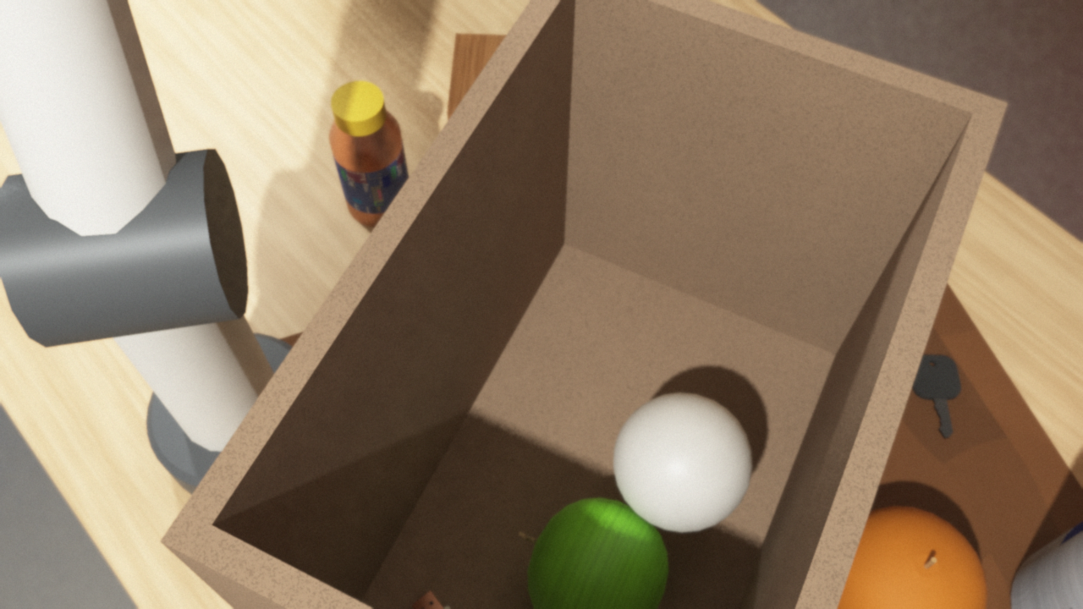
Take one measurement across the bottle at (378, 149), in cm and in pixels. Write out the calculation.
True span ≈ 4.1 cm
Edge pixels: (335, 161), (403, 143)
Apparent span = sqrt((403 - 335)^2 + (161 - 143)^2) = 70 px
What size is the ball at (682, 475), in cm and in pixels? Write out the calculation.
True span ≈ 6.4 cm
Edge pixels: (682, 392), (682, 531)
Apparent span = 531 - 392 = 139 px
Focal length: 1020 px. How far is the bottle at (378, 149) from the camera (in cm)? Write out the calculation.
Distance = focal length * true span / apparent span = 1020 * 4.1 / 70 = 59.7 cm
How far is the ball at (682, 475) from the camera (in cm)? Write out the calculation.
Distance = focal length * true span / apparent span = 1020 * 6.4 / 139 = 47.0 cm
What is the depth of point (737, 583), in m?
0.535
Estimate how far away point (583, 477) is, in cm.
56.3
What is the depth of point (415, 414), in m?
0.486
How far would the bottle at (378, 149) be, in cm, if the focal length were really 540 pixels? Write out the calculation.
Distance = focal length * true span / apparent span = 540 * 4.1 / 70 = 31.6 cm
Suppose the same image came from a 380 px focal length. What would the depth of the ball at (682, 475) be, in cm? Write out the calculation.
Distance = focal length * true span / apparent span = 380 * 6.4 / 139 = 17.5 cm
